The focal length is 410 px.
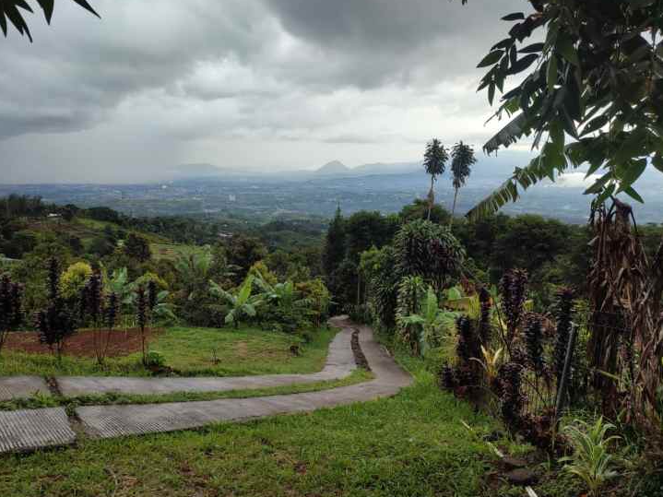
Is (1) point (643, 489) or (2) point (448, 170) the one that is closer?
(1) point (643, 489)

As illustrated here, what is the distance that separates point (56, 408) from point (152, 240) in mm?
48710

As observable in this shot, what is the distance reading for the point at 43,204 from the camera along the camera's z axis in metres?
59.5

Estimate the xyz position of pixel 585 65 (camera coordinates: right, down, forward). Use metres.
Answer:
(0.76, -0.55, 1.25)

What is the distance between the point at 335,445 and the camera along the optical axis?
13.5ft

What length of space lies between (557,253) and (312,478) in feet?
122

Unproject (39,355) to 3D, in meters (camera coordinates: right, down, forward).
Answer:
(-5.28, 1.93, 7.22)

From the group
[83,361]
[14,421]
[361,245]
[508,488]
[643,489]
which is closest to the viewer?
[643,489]

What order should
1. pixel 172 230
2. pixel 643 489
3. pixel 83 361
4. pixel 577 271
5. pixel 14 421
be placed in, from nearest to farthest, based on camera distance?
pixel 643 489, pixel 14 421, pixel 83 361, pixel 577 271, pixel 172 230

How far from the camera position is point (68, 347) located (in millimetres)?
9395

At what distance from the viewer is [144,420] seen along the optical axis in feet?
14.7

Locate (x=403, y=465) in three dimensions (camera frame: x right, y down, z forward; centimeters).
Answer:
(60, 182, 343)

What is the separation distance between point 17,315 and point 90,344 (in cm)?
363

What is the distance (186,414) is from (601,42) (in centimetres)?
524

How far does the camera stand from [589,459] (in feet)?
9.00

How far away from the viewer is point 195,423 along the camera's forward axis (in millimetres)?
4593

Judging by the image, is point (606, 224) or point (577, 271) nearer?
point (606, 224)

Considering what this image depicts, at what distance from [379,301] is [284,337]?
23.0ft

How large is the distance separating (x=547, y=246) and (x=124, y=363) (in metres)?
35.3

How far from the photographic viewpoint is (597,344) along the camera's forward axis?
11.8 feet

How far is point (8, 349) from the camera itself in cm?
794

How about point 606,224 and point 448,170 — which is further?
point 448,170

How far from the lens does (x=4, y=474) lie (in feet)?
10.1
